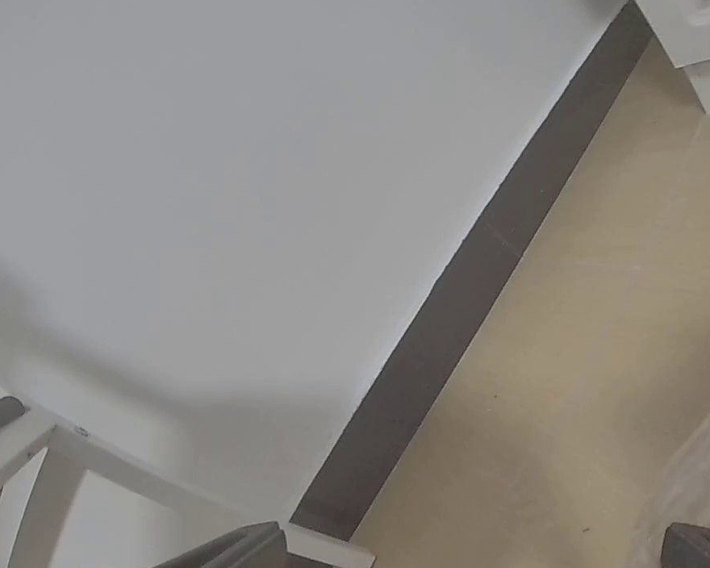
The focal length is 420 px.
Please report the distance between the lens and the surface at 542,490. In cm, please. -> 32.8 cm
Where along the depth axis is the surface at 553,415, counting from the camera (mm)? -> 371 mm
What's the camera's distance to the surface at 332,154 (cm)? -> 48.7 cm
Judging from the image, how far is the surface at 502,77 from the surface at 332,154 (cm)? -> 27.6 cm
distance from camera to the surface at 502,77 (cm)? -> 54.3 cm
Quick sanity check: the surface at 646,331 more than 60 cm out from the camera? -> nope
